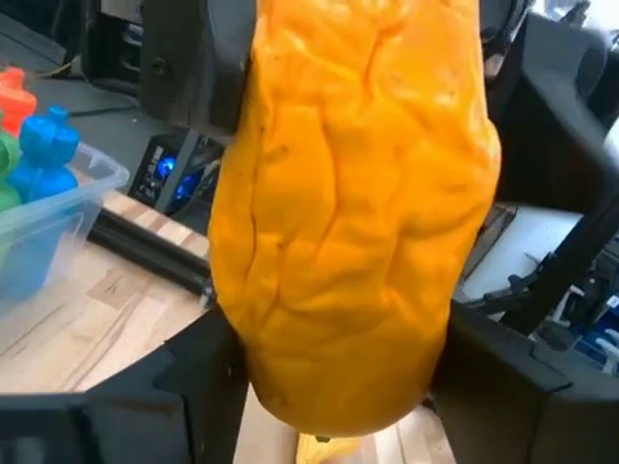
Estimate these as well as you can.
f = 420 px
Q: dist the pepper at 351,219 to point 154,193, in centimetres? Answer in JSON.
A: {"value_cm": 250.2}
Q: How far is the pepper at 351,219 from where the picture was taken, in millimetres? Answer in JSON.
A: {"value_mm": 72}
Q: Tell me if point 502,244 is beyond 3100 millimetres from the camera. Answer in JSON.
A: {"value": true}
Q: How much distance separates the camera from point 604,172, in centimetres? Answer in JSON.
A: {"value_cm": 9.1}
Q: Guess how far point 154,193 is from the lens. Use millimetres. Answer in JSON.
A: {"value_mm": 2394}
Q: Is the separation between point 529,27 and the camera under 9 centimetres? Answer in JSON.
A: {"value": false}
